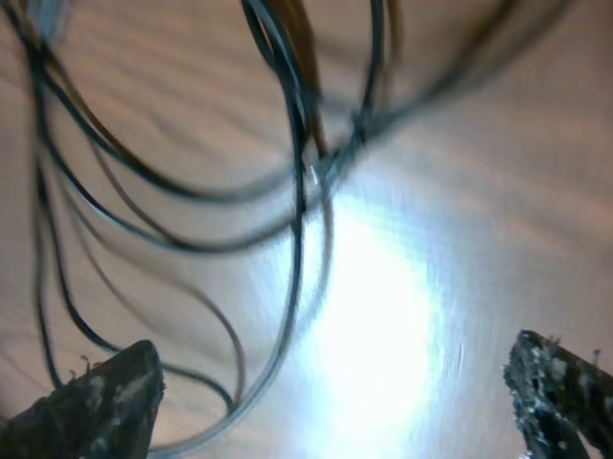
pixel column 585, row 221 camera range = 15.5 centimetres.
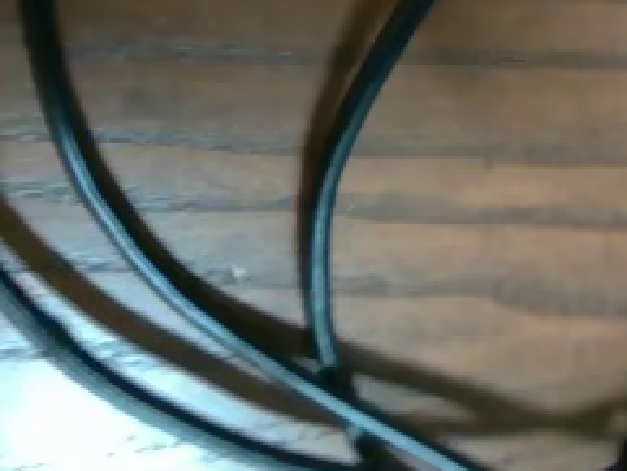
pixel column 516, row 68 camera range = 14.2 centimetres.
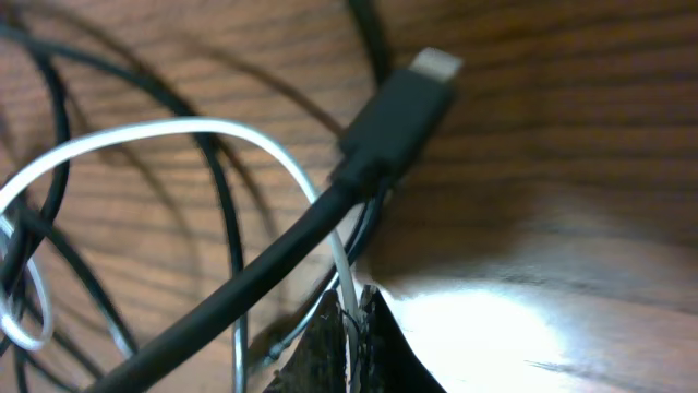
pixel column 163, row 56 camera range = 10.9 centimetres.
